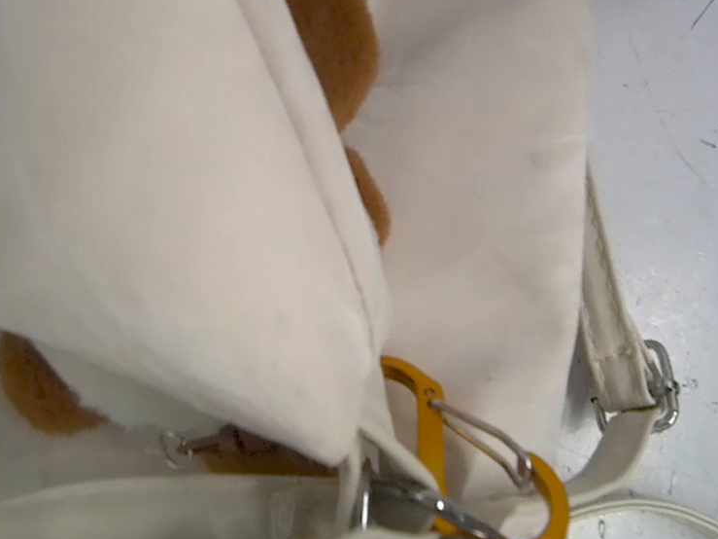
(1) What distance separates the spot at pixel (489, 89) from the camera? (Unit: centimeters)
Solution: 17 cm.
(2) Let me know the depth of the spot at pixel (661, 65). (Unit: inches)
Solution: 8 in, roughly.
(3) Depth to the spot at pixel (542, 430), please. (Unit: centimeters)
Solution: 17 cm or so.
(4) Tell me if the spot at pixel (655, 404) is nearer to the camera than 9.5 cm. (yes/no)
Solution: No.
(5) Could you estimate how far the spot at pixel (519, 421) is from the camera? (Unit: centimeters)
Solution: It's about 17 cm away.
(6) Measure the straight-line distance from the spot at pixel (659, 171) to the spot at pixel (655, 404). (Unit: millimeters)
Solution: Looks like 65 mm.
